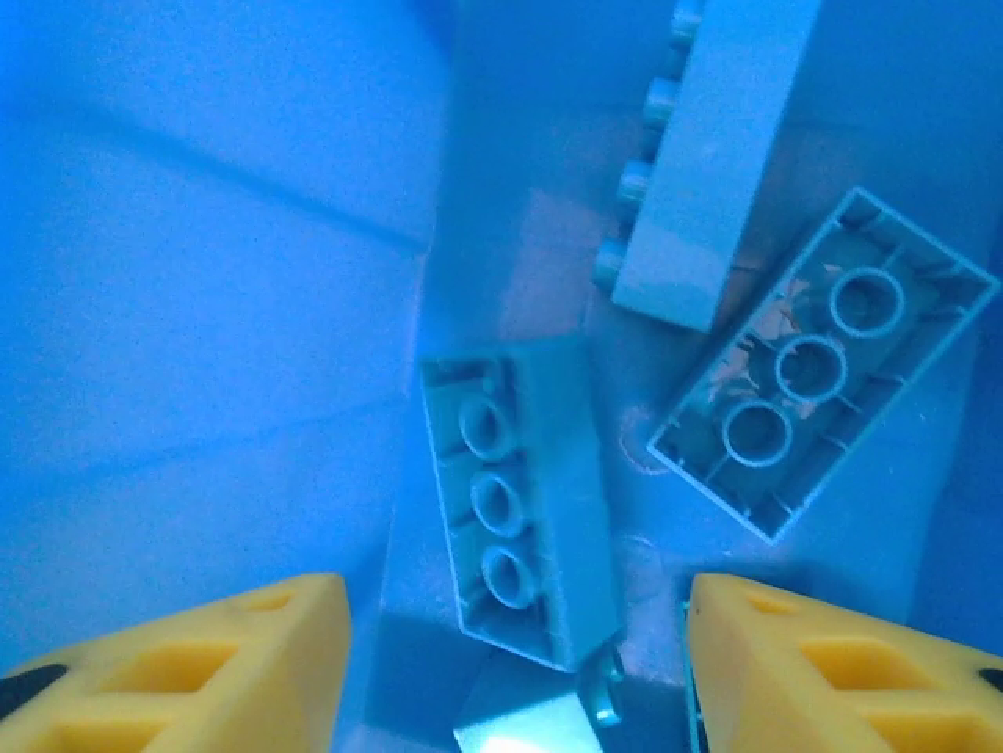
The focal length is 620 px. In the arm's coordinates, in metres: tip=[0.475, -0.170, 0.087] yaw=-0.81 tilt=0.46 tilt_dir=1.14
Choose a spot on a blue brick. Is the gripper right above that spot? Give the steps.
Blue brick: at (513, 438)
Going straight down, the gripper lands at: (545, 549)
Offset right in the image ≈ -0.006 m
Offset up in the image ≈ 0.022 m
Image right, in the arm's axes = (cos(yaw), sin(yaw)) = (cos(-0.81), sin(-0.81)) = (0.689, -0.724)
Image up, in the arm's axes = (-sin(yaw), cos(yaw)) = (0.724, 0.689)
Move = offset right * image right + offset up * image up = -0.006 * (0.689, -0.724) + 0.022 * (0.724, 0.689) = (0.012, 0.020) m
Target = tip + move = (0.475, -0.170) + (0.012, 0.020) = (0.487, -0.150) m
Length of the move = sqrt(0.012^2 + 0.020^2) = 0.023 m
Lined up (within 0.02 m)? 0.023 >= 0.02, so no
